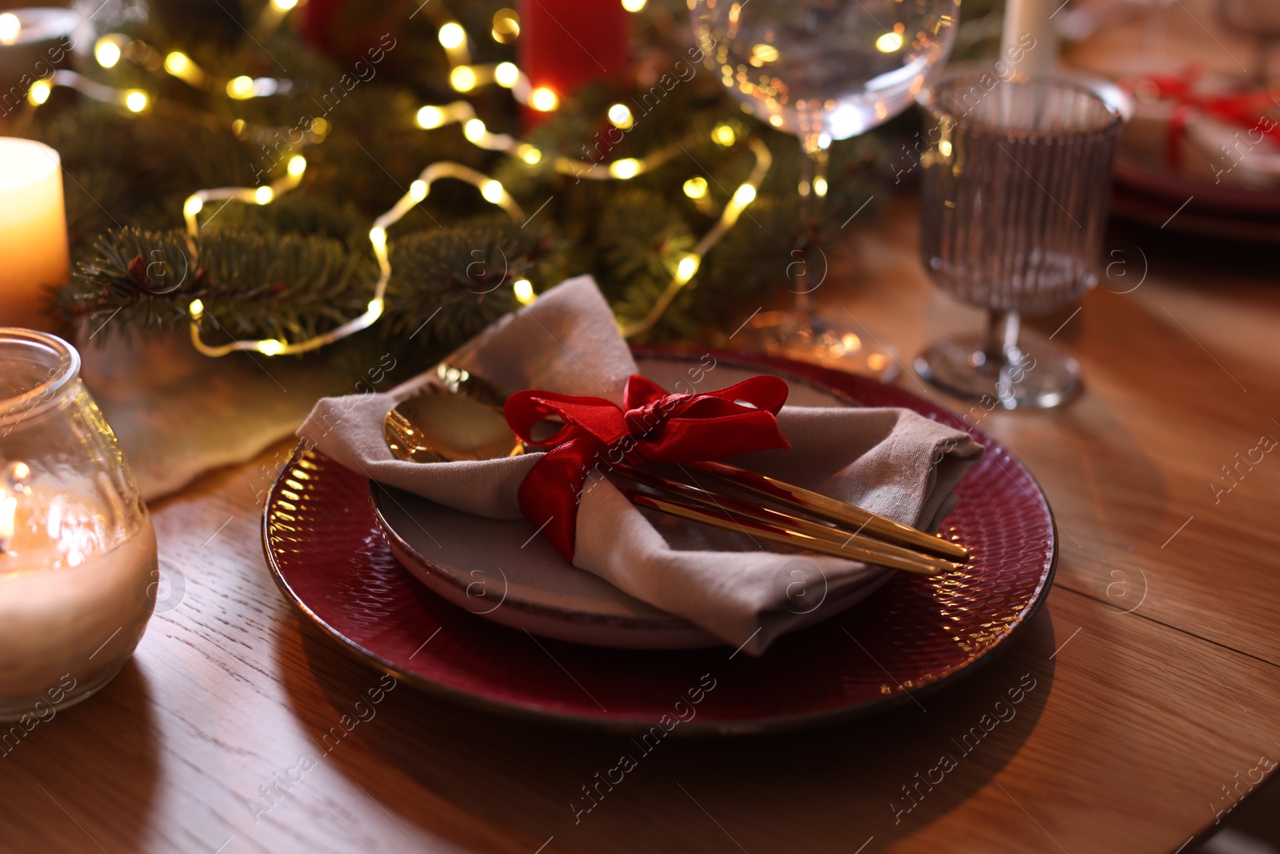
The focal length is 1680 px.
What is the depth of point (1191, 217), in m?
0.867
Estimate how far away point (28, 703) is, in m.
0.549
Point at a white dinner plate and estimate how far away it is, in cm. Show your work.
Pixel: (542, 571)
Edges: (419, 579), (853, 402)
Size in pixels = √((853 - 419)² + (579 - 402)²) = 469 px
Actual size ≈ 16.0 cm
Distance = focal length × actual size / size in pixels = 1680 × 16.0 / 469 = 57.3 cm
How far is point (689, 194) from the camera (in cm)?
89.4
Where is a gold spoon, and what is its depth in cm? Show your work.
Pixel: (490, 435)
Edges: (394, 409), (955, 566)
Size in pixels = √((955 - 394)² + (566 - 409)²) = 583 px
Actual size ≈ 21.7 cm
Distance = focal length × actual size / size in pixels = 1680 × 21.7 / 583 = 62.5 cm
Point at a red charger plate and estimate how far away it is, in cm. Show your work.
Pixel: (666, 684)
Edges: (301, 607), (1037, 607)
Size in pixels = 1037 - 301 = 736 px
Actual size ≈ 24.5 cm
Distance = focal length × actual size / size in pixels = 1680 × 24.5 / 736 = 55.9 cm
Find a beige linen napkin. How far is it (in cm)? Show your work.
Pixel: (662, 543)
Edges: (324, 399), (934, 527)
Size in pixels = √((934 - 324)² + (527 - 399)²) = 623 px
Actual size ≈ 21.8 cm
Distance = focal length × actual size / size in pixels = 1680 × 21.8 / 623 = 58.8 cm
